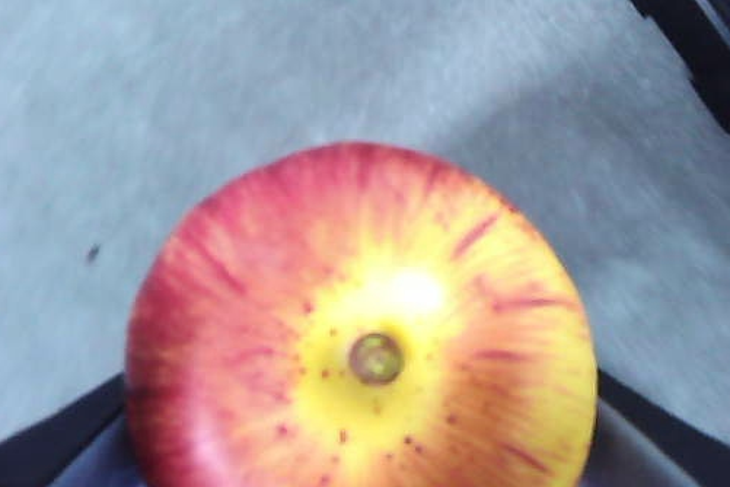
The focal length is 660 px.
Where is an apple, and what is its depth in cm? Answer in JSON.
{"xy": [362, 349], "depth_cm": 9.1}
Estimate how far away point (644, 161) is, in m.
0.222
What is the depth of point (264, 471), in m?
0.090
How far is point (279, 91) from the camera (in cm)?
21.6
